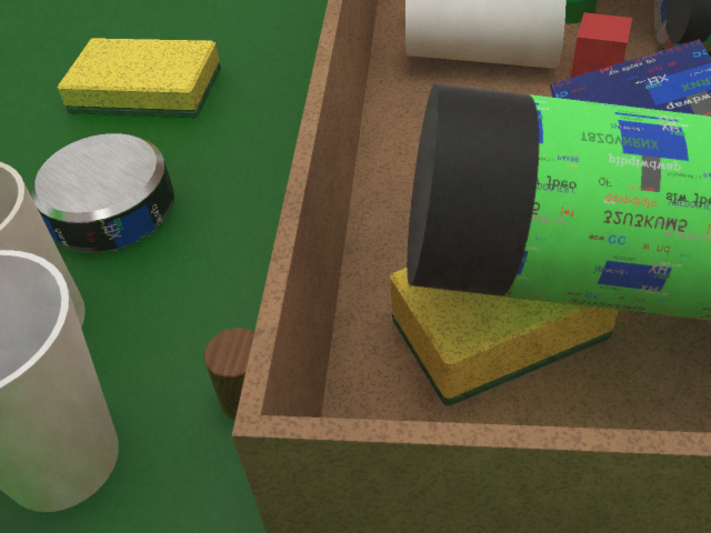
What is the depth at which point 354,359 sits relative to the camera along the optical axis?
421 millimetres

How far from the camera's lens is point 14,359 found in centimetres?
37.8

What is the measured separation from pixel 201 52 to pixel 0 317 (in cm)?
30.8

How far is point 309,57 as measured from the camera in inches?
24.91

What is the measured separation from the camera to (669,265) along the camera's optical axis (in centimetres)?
30.6

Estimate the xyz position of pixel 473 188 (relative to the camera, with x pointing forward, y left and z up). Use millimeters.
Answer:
(298, -45, 30)

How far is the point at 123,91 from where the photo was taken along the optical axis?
0.577 meters

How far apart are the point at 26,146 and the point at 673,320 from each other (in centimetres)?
46.0

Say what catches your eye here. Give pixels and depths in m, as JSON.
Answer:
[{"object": "sponge", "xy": [141, 78], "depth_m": 0.583}, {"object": "cube", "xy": [600, 42], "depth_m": 0.554}, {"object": "can", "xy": [103, 192], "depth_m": 0.481}]

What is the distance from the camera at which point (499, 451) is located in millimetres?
251

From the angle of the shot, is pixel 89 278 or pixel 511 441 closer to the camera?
pixel 511 441

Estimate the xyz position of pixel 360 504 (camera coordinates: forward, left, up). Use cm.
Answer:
(28.8, -0.2, -8.8)

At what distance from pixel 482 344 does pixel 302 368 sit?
0.090 m

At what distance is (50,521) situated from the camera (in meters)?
0.373

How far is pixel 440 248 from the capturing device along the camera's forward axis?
1.007 ft

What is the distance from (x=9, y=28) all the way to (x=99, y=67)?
0.165 meters

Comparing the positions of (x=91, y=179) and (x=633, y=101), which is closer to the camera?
(x=633, y=101)

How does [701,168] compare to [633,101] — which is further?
[633,101]
